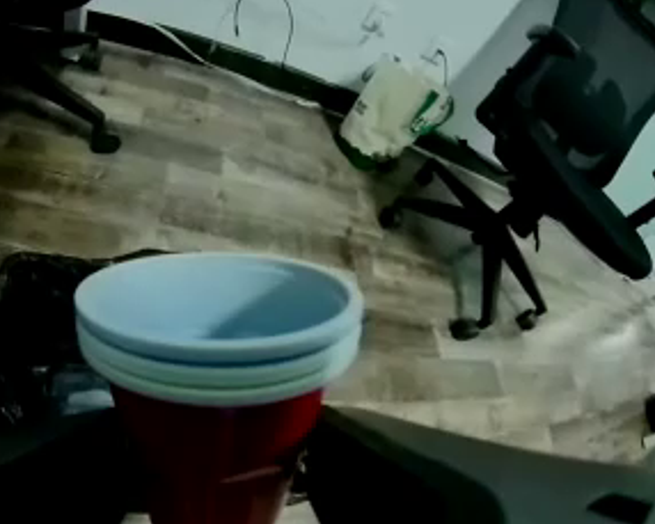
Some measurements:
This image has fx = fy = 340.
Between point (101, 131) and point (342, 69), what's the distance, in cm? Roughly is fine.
86

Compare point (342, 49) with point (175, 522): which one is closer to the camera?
point (175, 522)

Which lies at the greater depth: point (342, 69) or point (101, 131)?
point (342, 69)

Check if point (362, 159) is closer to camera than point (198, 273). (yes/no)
No.

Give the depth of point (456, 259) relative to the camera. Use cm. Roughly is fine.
114

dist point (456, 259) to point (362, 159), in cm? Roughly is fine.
43

